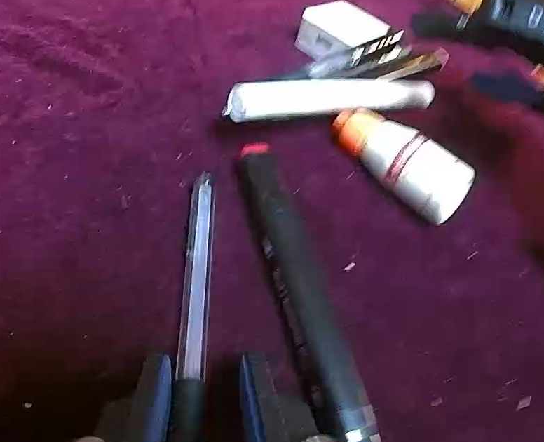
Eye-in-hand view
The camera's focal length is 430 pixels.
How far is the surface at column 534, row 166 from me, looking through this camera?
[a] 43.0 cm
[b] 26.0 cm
b
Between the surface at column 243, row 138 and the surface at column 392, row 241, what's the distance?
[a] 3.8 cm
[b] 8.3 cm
b
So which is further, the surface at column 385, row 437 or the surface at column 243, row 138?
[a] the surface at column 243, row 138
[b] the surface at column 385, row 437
a
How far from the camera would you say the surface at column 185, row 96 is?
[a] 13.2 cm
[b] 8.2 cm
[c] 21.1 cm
c
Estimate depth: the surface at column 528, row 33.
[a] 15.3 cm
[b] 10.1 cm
a
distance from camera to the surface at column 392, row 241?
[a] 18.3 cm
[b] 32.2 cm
a
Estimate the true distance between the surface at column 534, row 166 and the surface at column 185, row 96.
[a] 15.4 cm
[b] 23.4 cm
b
